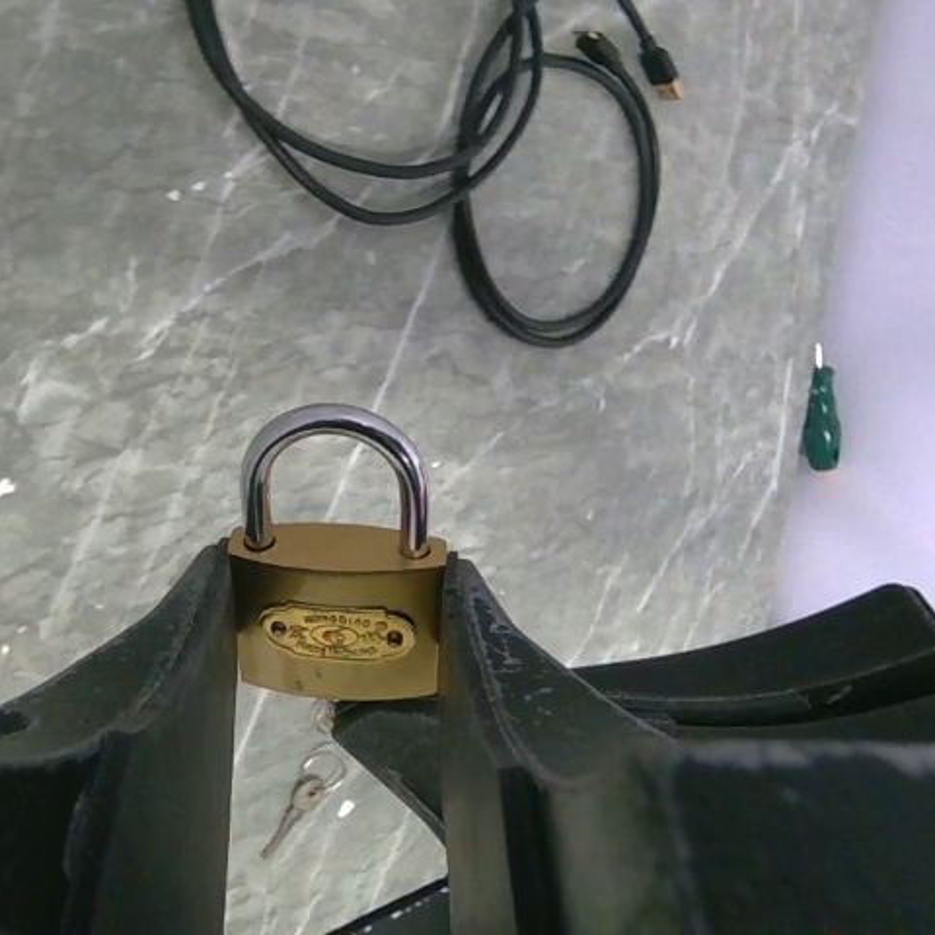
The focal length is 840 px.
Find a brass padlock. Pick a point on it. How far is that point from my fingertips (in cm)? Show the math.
Where the fingertips would meet: pixel (350, 572), depth: about 14.9 cm
Brass padlock: pixel (337, 583), depth: about 13.4 cm
Ahead = object depth - fingertip depth = 13.4 - 14.9 = -1.5 cm
Right of the fingertips: about -0.2 cm
Down from the fingertips: about 0.0 cm
Straight-line distance = sqrt(ahead^2 + right^2 + down^2) = sqrt((-1.5)^2 + (-0.2)^2 + 0.0^2) = 1.5 cm
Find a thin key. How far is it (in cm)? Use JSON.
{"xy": [310, 787], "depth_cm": 41.2}
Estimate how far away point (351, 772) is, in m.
0.43
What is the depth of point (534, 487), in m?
0.47
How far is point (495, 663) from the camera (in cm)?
9.6
